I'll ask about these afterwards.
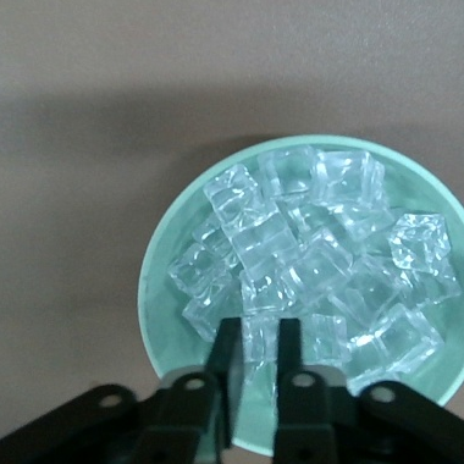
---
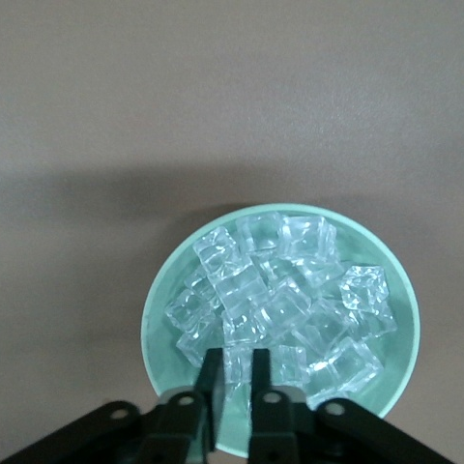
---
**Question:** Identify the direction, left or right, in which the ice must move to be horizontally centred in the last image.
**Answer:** left

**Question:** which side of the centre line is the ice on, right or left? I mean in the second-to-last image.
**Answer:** right

